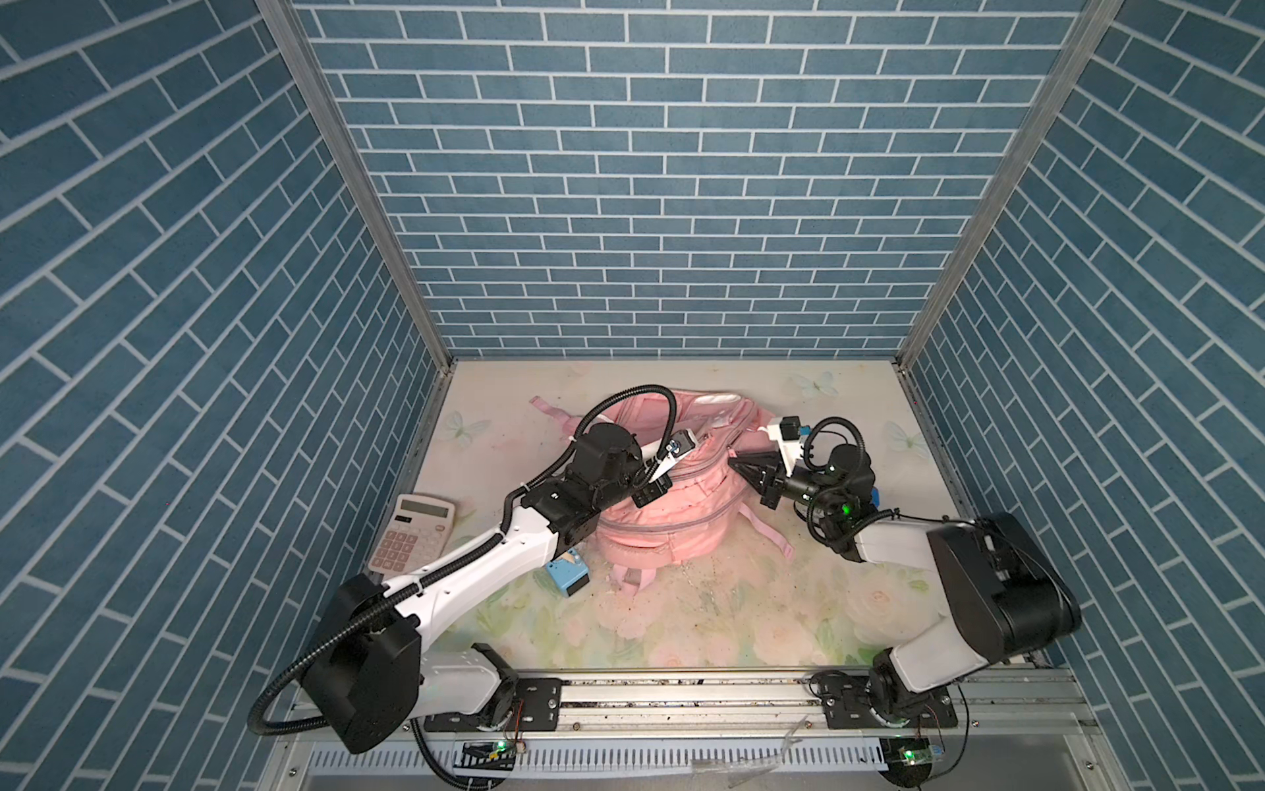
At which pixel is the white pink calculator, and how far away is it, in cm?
(416, 530), 91.8 cm
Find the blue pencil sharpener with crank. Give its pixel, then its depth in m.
(570, 572), 0.826 m
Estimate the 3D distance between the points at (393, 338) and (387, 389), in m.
0.12
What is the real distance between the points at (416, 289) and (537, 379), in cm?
33.3
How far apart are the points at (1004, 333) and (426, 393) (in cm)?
127.4
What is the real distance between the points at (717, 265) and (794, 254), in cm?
16.7
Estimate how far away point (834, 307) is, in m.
1.16
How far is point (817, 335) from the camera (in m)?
1.22
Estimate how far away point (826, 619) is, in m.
0.84
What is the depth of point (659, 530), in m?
0.78
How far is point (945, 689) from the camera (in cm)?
76.4
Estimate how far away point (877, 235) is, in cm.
101.5
